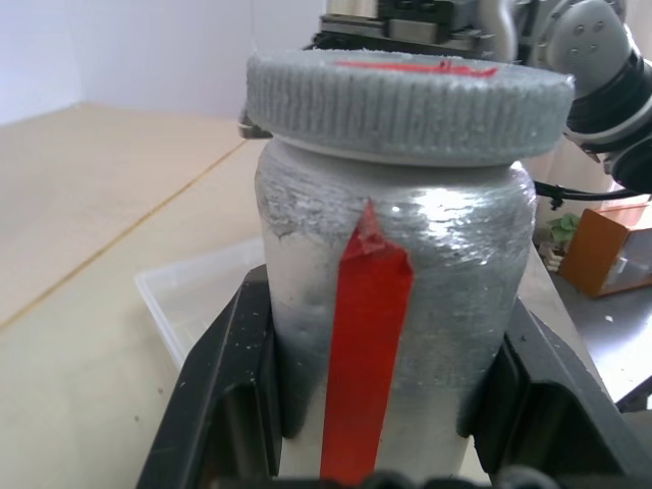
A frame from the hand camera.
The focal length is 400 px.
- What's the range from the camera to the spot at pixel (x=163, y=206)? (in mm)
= 388
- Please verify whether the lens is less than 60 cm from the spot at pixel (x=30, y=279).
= yes
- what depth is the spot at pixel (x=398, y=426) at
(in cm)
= 6.7
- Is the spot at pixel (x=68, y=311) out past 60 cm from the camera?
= no
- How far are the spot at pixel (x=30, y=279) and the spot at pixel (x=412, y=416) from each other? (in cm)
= 31.7
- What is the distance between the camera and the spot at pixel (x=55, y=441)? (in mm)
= 179
